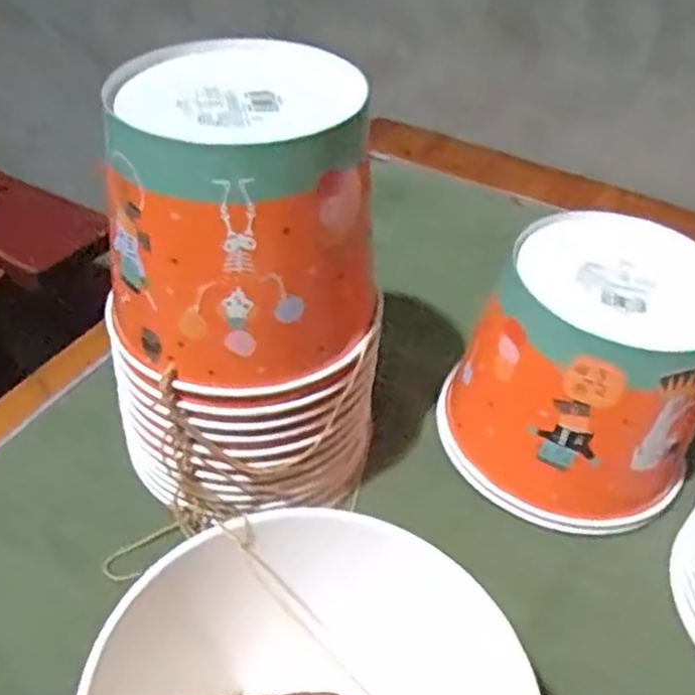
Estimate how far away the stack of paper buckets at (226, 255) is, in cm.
44.1
